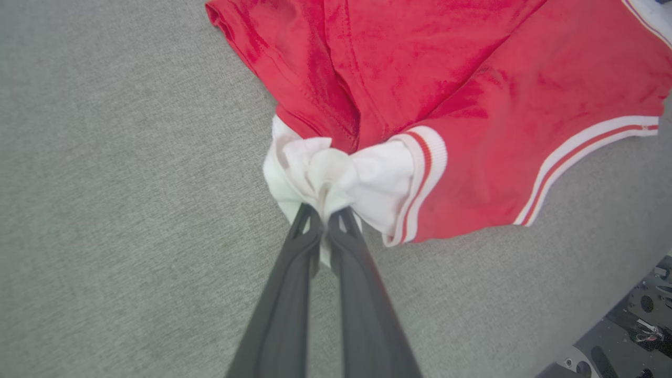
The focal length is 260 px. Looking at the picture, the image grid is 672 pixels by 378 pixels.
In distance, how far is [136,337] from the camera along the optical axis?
0.134 meters

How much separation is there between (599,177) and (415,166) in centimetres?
17.7

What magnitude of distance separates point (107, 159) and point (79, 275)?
0.069 metres

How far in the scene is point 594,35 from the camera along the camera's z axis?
189 millimetres

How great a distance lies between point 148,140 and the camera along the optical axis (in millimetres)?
159

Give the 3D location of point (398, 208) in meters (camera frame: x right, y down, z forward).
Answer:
(0.029, 0.013, 0.116)

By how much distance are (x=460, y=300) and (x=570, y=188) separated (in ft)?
0.369

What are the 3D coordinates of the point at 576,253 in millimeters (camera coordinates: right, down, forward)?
(165, 50, 167)

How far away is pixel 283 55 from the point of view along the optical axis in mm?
167

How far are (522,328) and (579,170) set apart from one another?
11.7 cm

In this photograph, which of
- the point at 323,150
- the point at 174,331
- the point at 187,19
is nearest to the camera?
the point at 323,150

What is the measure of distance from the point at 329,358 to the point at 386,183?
0.354 ft

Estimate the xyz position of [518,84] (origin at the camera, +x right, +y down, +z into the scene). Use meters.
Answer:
(0.122, -0.064, 0.167)

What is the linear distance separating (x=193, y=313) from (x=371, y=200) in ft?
0.386

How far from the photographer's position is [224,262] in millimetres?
145

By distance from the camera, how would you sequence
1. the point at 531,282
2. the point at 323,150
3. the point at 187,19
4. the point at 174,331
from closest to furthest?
1. the point at 323,150
2. the point at 174,331
3. the point at 531,282
4. the point at 187,19

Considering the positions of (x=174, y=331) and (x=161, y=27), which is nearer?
(x=174, y=331)

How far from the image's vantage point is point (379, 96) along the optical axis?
0.559 feet

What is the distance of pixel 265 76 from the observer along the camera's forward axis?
0.166 m

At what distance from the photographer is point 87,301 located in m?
0.136

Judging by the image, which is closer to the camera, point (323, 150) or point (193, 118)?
point (323, 150)

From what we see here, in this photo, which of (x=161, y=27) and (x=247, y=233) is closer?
(x=247, y=233)

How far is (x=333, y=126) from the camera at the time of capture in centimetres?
15.9
